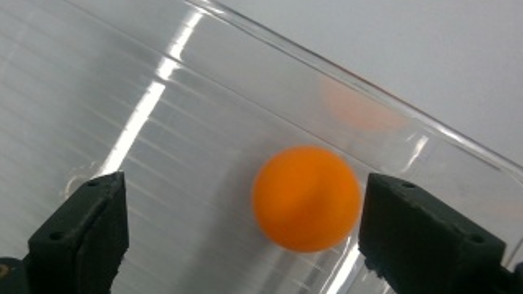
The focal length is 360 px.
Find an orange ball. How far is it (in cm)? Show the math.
Position in the image: (306, 191)
Opposite edges: (306, 146), (306, 250)
Apparent span = 250 - 146 = 104 px
Physical span ≈ 4.0 cm
Depth = focal length * physical span / apparent span = 360 * 4.0 / 104 = 13.8 cm
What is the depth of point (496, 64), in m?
0.154
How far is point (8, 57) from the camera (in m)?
0.183
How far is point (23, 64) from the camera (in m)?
0.182
